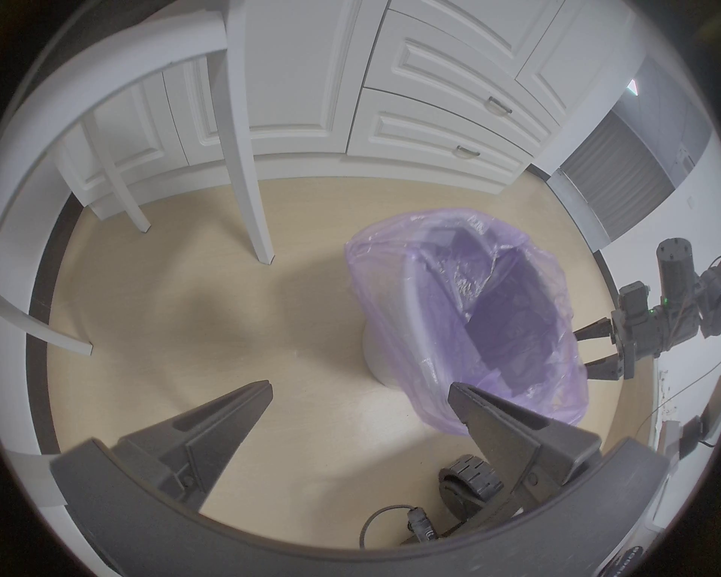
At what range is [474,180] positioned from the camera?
2.164 ft

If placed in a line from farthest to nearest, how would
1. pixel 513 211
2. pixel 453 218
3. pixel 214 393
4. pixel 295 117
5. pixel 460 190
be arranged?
pixel 513 211 > pixel 460 190 > pixel 295 117 > pixel 214 393 > pixel 453 218

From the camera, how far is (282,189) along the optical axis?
46.6 cm

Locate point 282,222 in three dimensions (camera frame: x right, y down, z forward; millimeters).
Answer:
(-181, -155, 424)

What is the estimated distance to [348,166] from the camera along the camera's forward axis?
0.504 metres

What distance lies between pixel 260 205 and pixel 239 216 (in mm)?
215

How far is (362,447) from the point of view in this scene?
0.276 meters

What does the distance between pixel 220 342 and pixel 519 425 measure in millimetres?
392

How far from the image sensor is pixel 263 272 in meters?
0.365

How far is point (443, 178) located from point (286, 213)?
1.884ft

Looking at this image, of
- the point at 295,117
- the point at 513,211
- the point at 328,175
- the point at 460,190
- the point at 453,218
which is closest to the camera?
the point at 453,218

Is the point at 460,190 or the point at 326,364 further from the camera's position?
the point at 460,190

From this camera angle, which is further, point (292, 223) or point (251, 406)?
point (292, 223)

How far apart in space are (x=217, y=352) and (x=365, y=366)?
0.867 ft

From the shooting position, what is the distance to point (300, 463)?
24.4cm

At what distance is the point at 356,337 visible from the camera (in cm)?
35.7

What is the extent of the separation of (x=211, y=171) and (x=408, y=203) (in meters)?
0.562

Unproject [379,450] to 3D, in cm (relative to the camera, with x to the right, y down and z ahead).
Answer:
(3.3, 28.1, 27.9)

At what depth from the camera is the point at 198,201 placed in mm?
393

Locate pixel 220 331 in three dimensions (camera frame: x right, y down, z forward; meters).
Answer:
(-0.250, 0.075, 0.300)

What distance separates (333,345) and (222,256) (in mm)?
296

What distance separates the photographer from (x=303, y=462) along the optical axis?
0.245m

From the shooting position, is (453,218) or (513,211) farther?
(513,211)
